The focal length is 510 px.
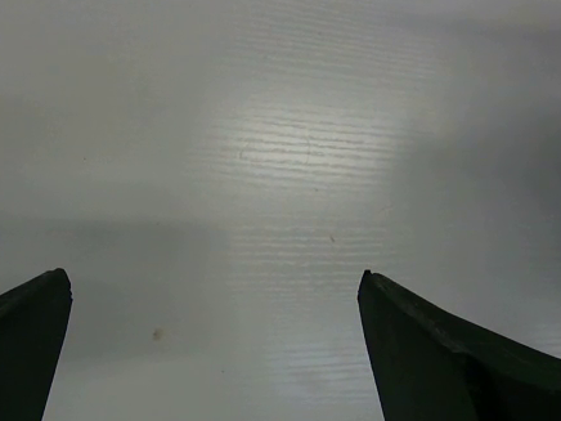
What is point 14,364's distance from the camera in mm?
107

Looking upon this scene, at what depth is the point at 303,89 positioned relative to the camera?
263 millimetres

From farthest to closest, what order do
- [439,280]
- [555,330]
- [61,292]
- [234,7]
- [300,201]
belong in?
[555,330] → [439,280] → [300,201] → [234,7] → [61,292]

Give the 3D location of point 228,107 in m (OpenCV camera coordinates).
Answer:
(-0.027, -0.052, 0.254)

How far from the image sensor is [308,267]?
0.275 metres

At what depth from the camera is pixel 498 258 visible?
0.305 metres

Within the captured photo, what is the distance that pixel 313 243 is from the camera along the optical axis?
0.274 metres

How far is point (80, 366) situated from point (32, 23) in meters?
0.169

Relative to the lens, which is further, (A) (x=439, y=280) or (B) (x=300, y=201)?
(A) (x=439, y=280)

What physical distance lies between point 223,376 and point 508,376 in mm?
215

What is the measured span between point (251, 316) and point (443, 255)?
115mm

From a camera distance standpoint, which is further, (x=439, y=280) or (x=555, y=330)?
(x=555, y=330)

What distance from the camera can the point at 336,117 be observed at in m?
0.269

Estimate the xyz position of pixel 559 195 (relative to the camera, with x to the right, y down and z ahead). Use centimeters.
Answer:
(16.3, -0.9, 31.1)

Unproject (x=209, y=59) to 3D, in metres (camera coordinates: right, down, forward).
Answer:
(-0.036, -0.074, 0.249)

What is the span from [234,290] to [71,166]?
0.341 ft

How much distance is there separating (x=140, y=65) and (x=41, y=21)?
1.93 inches

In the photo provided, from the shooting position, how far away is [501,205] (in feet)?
0.989

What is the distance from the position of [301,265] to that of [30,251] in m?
0.139

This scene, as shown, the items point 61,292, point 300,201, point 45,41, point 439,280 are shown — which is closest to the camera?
point 61,292

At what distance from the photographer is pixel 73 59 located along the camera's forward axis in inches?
9.13

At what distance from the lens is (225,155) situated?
0.840 feet

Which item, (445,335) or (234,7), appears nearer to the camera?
(445,335)
